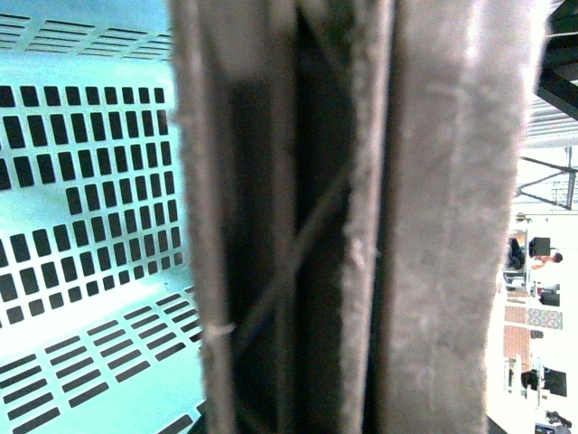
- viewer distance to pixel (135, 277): 319 mm
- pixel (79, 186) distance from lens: 271 mm
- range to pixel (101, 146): 274 mm
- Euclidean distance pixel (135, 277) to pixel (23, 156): 129 mm
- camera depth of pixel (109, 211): 291 mm
